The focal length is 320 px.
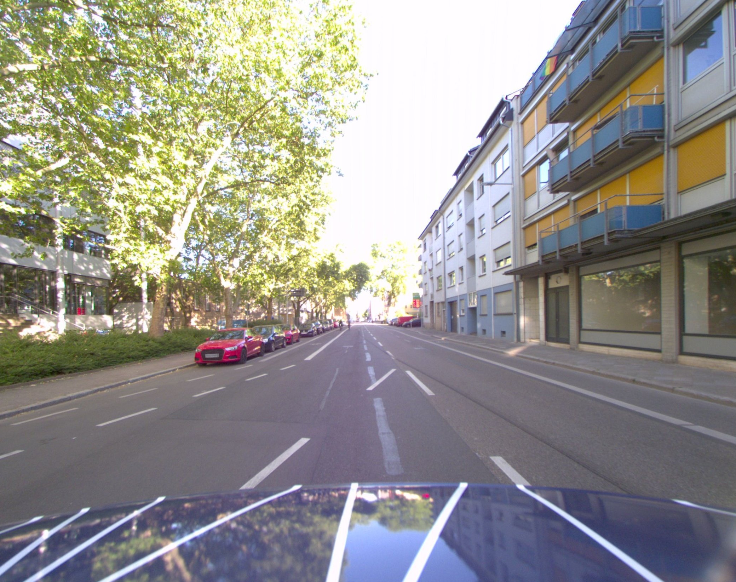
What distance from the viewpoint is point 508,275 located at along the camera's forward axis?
1721cm

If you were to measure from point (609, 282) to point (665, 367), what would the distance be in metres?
4.75

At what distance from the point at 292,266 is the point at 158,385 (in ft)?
104

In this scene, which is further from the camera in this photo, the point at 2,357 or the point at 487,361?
the point at 487,361

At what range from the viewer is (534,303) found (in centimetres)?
1723

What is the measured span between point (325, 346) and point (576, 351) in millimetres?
13028

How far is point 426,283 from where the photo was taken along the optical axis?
42.9 m

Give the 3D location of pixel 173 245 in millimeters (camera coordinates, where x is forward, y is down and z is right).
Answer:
(14967, -2074, -9102)

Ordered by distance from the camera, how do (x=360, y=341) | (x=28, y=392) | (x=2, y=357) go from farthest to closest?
(x=360, y=341)
(x=2, y=357)
(x=28, y=392)

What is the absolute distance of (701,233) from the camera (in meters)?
8.63

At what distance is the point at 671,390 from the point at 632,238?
4530 mm

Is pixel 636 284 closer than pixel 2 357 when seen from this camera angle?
No

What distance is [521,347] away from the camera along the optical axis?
16006mm

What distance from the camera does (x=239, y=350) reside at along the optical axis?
39.2 feet

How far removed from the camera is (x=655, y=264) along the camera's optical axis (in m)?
10.1

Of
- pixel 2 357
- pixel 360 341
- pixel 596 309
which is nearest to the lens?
pixel 2 357

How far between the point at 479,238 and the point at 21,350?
78.7 feet

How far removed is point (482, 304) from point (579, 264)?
34.5 ft

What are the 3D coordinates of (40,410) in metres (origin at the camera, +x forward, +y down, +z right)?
(6.23, 2.50, -6.82)

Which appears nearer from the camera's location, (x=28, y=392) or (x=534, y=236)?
(x=28, y=392)

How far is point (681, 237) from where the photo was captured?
915 cm

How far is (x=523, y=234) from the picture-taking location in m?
17.7

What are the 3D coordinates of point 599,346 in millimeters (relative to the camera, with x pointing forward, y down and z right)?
(11994, 2100, 8465)
